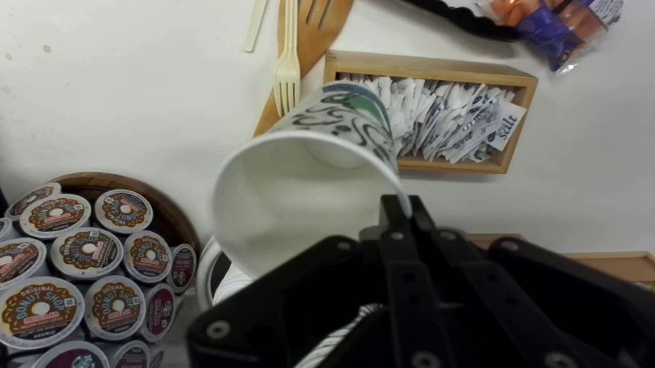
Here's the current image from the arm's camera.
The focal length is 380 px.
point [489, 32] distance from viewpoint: 329 millimetres
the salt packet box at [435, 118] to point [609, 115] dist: 212 millimetres
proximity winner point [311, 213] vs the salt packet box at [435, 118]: Point [311, 213]
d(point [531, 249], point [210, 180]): 347 millimetres
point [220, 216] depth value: 166 millimetres
